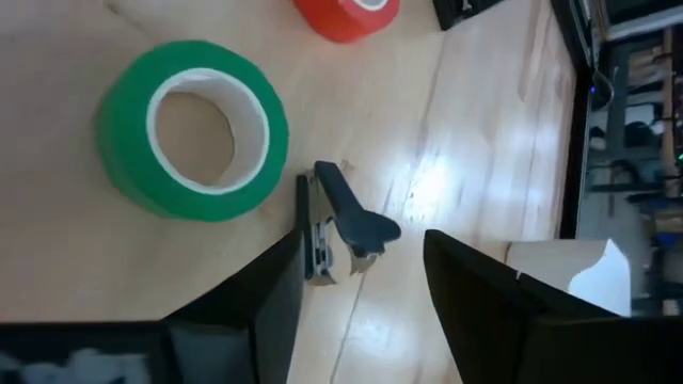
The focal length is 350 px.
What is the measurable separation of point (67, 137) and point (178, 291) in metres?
0.064

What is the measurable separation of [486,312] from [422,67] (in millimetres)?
213

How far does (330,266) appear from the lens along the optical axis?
0.173 meters

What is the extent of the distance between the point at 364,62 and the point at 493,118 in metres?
0.186

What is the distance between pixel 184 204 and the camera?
0.362 ft

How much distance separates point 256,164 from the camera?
0.129m

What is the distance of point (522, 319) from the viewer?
61mm

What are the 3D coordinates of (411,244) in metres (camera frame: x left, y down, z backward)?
(-0.048, 0.036, -0.236)

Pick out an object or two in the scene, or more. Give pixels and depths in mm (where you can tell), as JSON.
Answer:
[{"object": "black stapler remover", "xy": [338, 221], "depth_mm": 141}, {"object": "green tape roll", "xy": [192, 128], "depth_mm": 136}, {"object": "red tape roll", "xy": [344, 13]}]

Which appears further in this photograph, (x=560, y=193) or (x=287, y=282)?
(x=560, y=193)

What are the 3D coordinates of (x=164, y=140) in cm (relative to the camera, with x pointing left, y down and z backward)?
(6.5, -1.9, -12.9)

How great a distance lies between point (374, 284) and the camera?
0.684ft

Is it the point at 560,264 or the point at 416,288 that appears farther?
the point at 560,264

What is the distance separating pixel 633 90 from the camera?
9.173ft

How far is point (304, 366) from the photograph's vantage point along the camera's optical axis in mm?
171

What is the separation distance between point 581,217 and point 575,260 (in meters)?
0.230

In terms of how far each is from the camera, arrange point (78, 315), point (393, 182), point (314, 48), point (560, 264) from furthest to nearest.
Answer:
1. point (560, 264)
2. point (393, 182)
3. point (314, 48)
4. point (78, 315)

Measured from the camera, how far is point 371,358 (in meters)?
0.205
